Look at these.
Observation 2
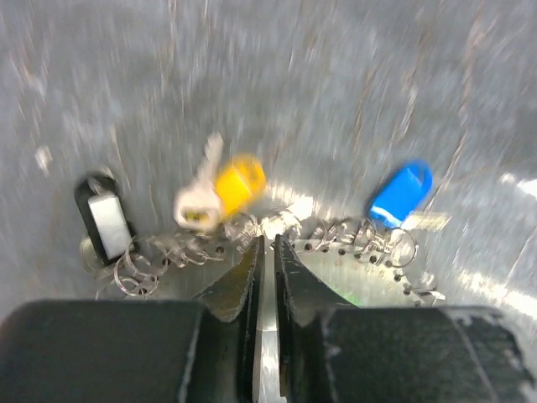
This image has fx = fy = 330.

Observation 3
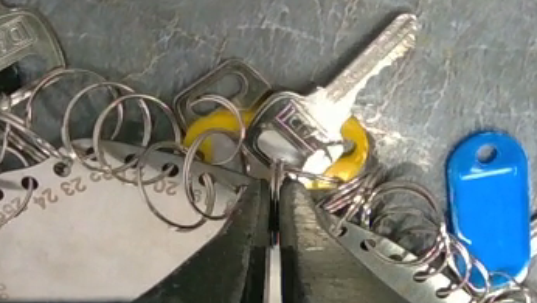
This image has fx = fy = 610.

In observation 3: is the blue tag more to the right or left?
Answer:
Right.
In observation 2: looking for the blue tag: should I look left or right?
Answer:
Right.
